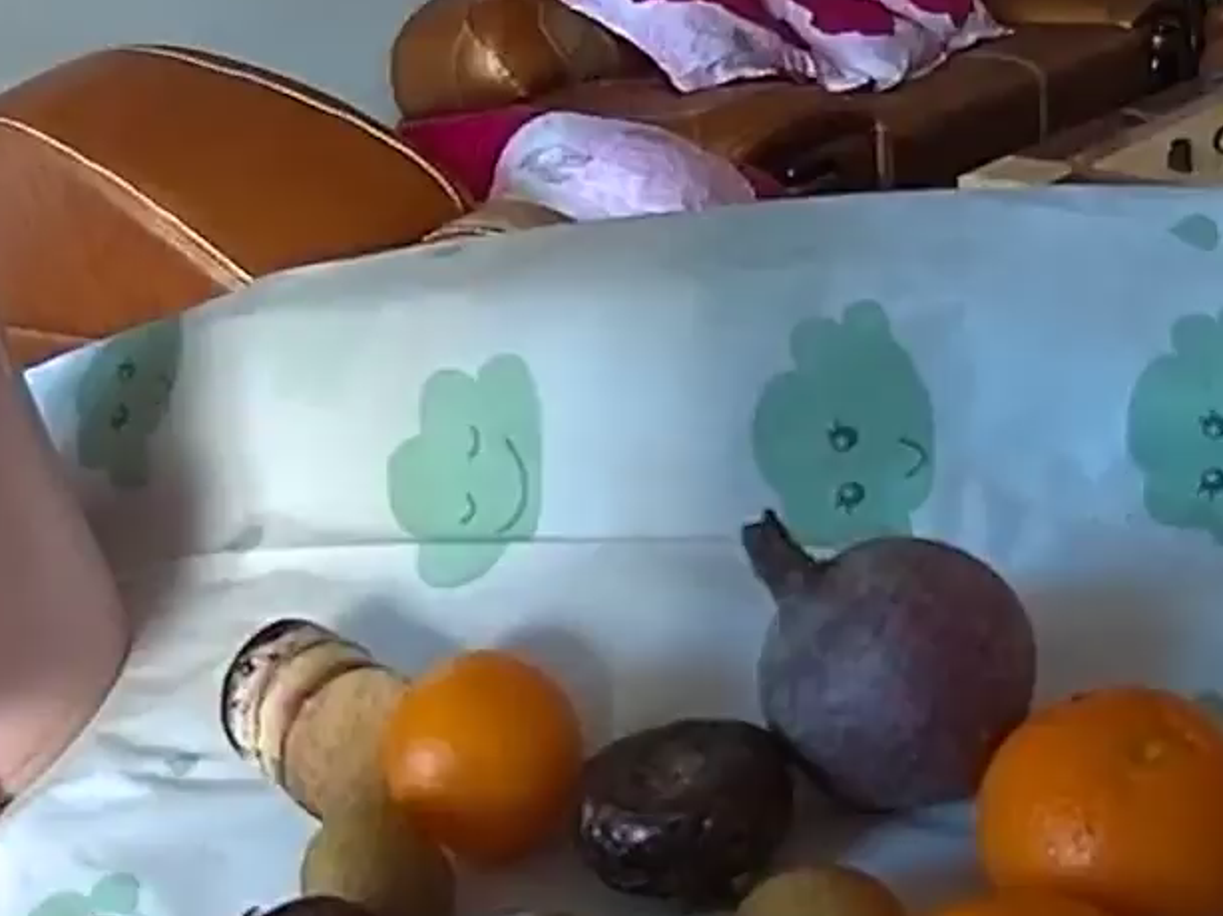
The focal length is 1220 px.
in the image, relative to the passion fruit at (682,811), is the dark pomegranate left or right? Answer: right
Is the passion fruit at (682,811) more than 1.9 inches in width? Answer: No
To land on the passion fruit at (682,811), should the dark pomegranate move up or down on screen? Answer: down
